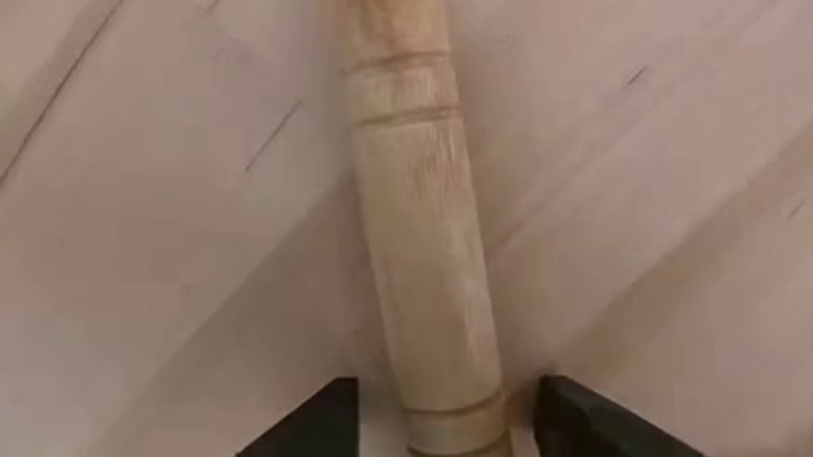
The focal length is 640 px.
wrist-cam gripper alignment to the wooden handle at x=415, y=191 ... Left: 8 mm; up: 38 mm
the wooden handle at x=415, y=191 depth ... 90 mm
